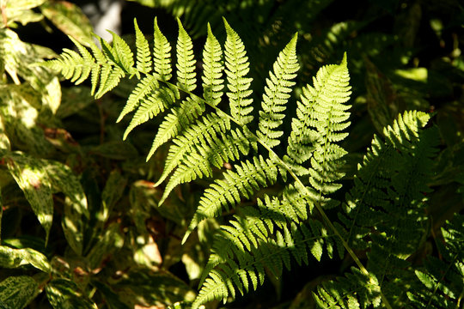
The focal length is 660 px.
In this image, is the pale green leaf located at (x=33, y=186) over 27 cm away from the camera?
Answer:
yep
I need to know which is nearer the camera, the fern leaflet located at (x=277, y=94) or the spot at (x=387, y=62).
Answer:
the fern leaflet located at (x=277, y=94)
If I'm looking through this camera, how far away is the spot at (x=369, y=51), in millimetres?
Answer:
711 mm
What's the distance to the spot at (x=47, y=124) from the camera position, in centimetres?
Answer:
70.5 cm
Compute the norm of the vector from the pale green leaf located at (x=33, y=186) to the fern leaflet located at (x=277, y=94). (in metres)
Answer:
0.240 m
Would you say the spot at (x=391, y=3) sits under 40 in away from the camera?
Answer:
yep
